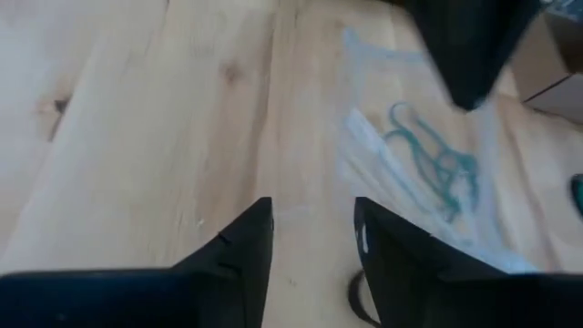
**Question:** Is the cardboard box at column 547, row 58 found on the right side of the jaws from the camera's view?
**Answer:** yes

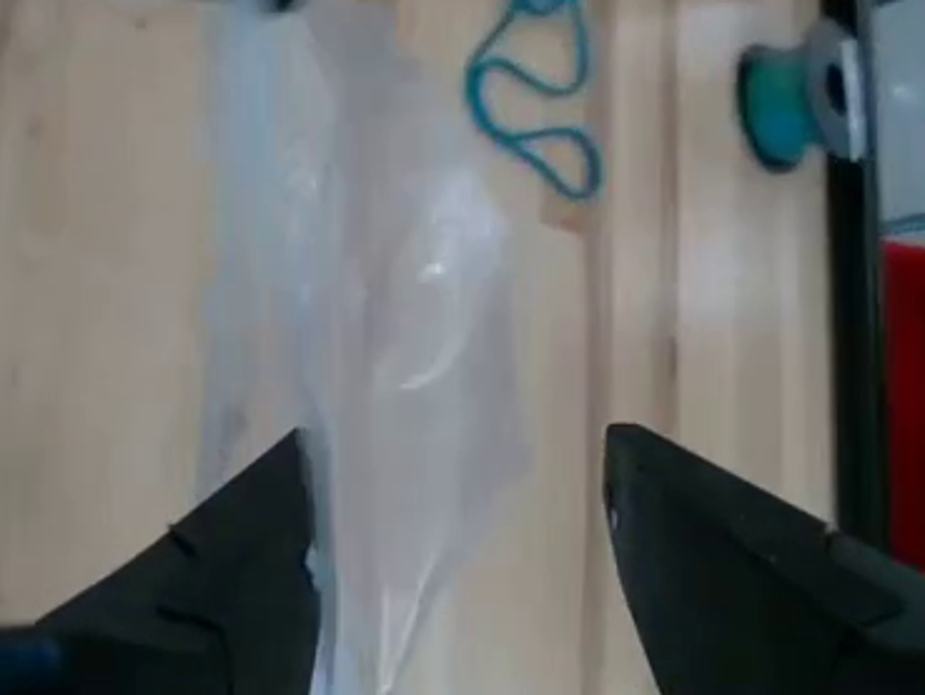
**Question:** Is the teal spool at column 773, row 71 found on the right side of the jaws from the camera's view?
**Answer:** yes

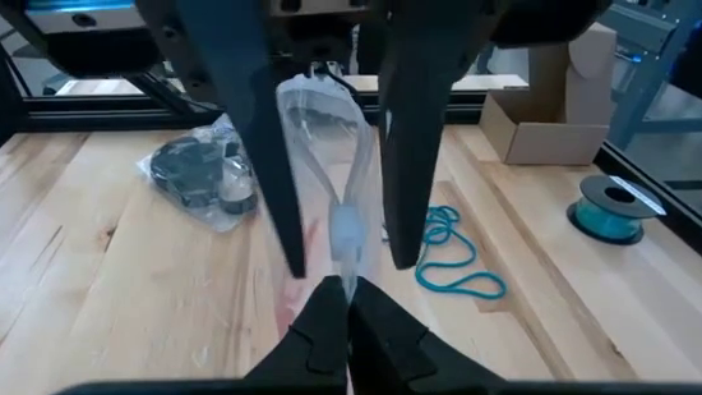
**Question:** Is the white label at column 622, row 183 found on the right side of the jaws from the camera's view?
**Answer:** yes

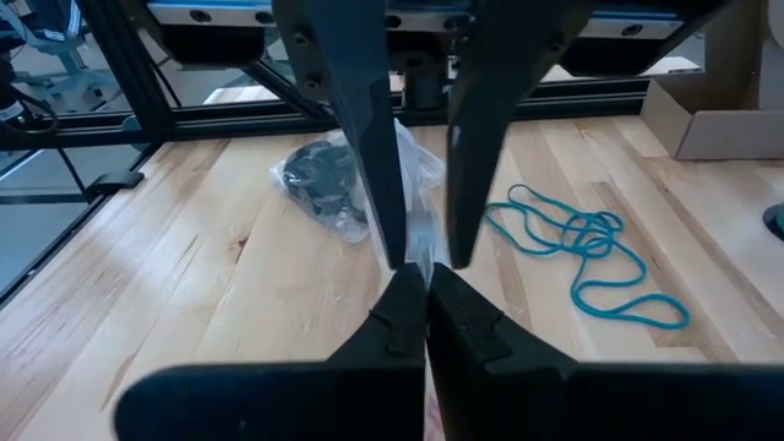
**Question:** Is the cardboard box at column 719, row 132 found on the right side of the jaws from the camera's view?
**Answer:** yes

